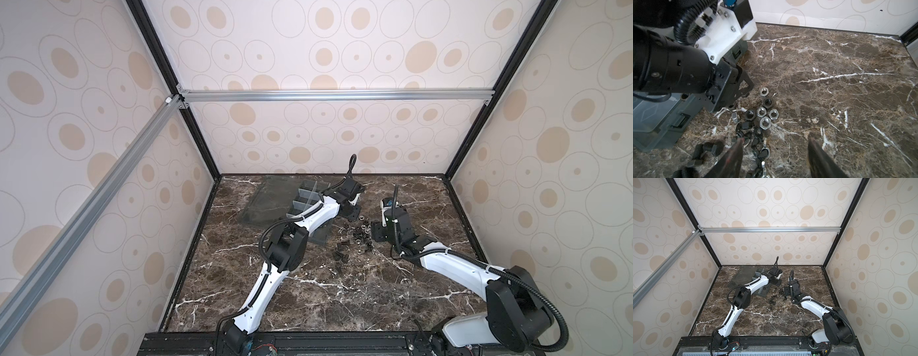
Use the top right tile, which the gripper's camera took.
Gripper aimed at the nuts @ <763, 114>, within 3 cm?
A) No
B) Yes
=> A)
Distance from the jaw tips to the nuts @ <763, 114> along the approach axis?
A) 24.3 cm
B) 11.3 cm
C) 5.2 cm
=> B)
